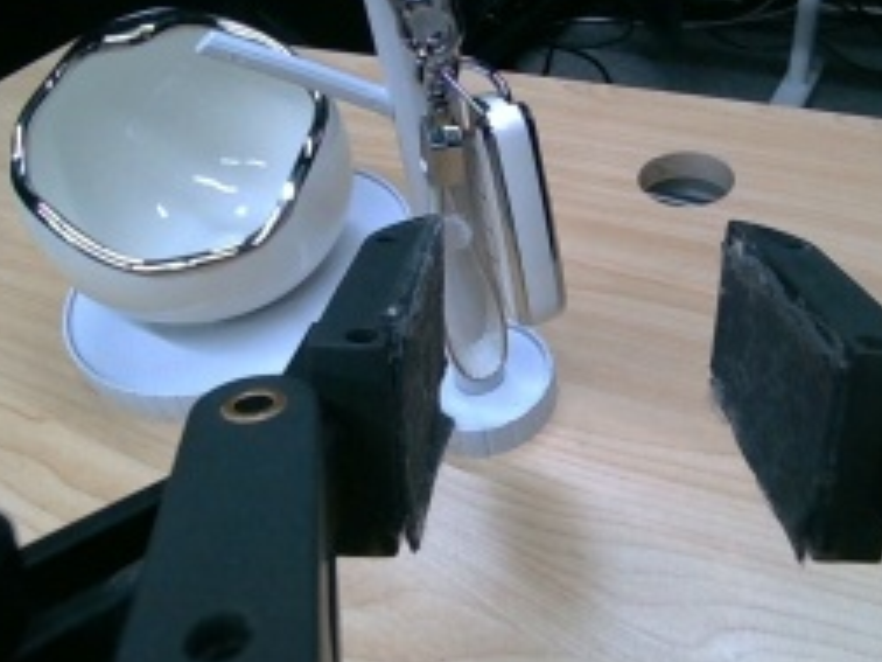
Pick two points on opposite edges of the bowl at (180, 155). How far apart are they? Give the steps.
True size ≈ 13.2 cm
Edge pixels: (77, 41), (282, 294)
Apparent size = √((282 − 77)² + (294 − 41)²) = 326 px
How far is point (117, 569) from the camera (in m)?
0.067
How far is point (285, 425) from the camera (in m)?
0.067
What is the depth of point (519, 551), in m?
0.254
